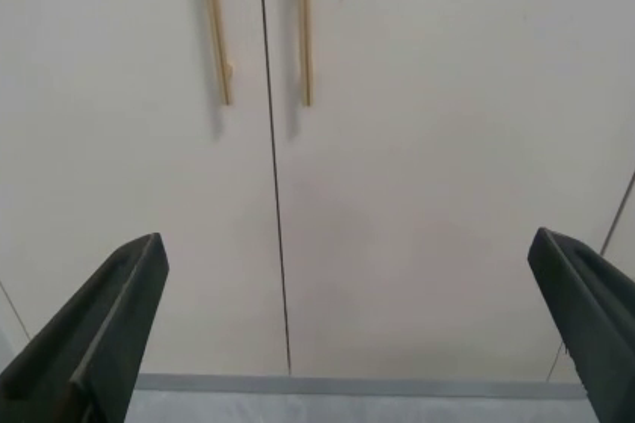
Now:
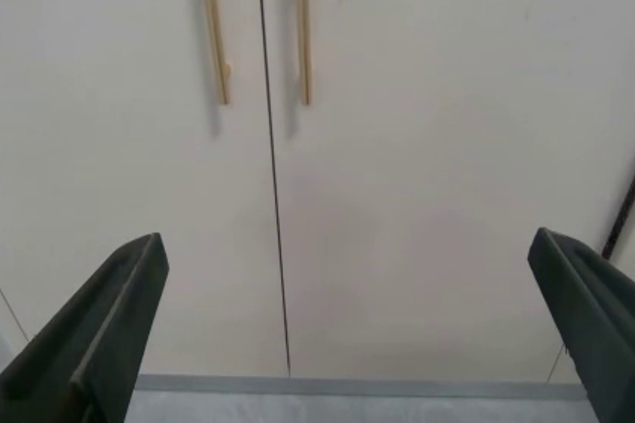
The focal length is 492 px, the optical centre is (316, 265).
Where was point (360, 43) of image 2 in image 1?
[360, 45]
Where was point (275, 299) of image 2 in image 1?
[276, 299]
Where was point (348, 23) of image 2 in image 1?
[348, 25]
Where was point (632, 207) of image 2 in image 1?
[631, 208]
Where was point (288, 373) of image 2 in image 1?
[288, 373]
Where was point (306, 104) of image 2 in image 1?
[307, 106]
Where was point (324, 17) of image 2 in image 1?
[324, 19]
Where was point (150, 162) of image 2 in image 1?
[152, 163]
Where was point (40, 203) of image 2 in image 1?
[42, 203]
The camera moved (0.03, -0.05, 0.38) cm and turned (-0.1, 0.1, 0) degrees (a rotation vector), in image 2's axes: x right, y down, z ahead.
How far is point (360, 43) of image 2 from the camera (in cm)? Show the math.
In image 1: (360, 45)
Lens distortion: small
Corrected for the turn = (360, 45) rotated by (0.1, -0.1, 0) degrees = (359, 44)
Disparity in x = 359 - 360 = -1 px, too small to triangulate
Depth ~ 43.9 cm
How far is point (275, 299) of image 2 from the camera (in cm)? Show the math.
In image 1: (276, 299)
Lens distortion: small
Corrected for the turn = (276, 299) rotated by (0.1, -0.1, 0) degrees = (275, 298)
Disparity in y = 298 - 299 = -1 px, too small to triangulate
Depth ~ 63.3 cm
